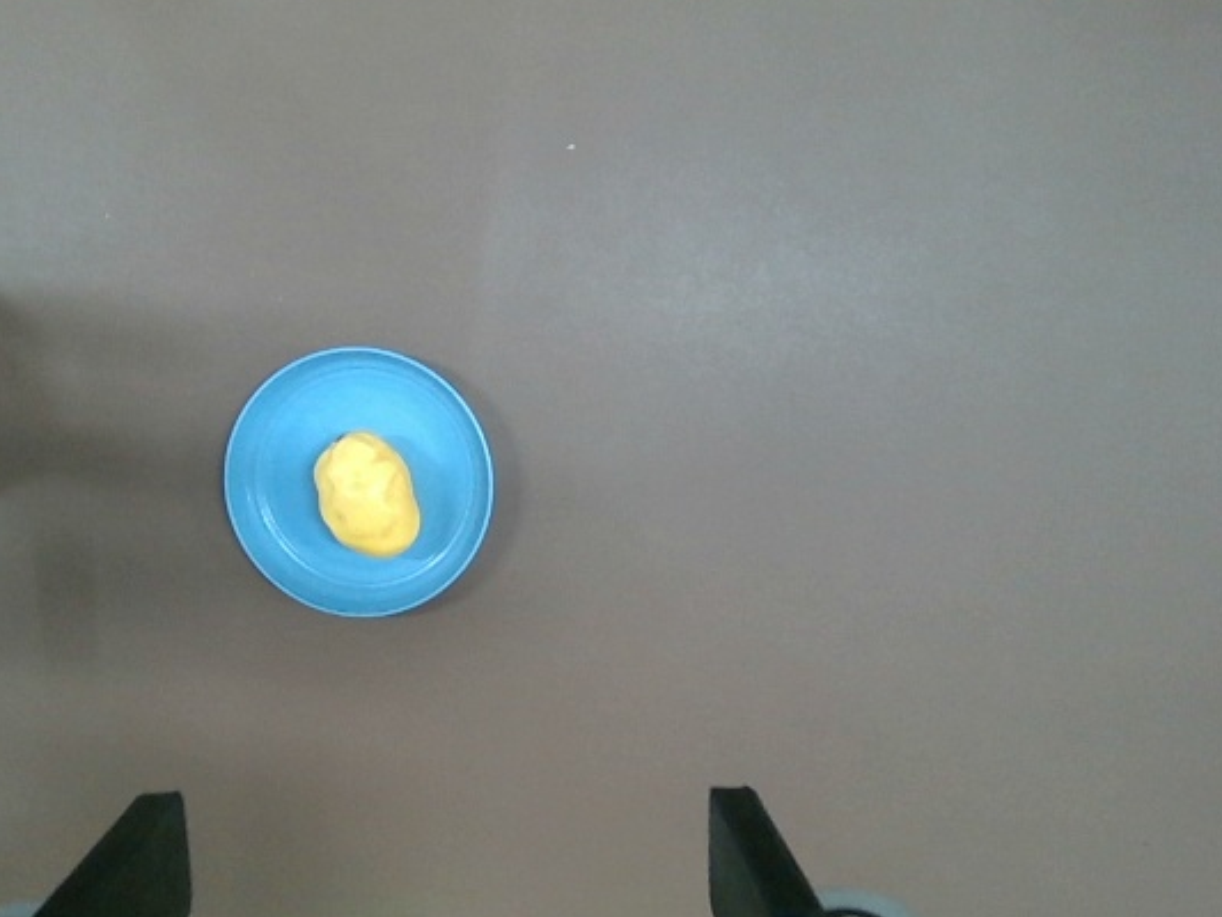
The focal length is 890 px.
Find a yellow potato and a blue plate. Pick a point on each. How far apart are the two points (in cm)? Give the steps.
Yellow potato: at (361, 477), depth ≈ 61.1 cm
Blue plate: at (331, 393), depth ≈ 64.9 cm
Offset in the image plane ≈ 6.8 cm
Depth offset = 64.9 − 61.1 = 3.8 cm
Distance = √(offset in the image plane² + depth offset²) = √(6.8² + 3.8²) = 7.8 cm
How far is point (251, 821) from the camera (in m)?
0.714
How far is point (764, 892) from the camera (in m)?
0.115
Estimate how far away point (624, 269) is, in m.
0.635
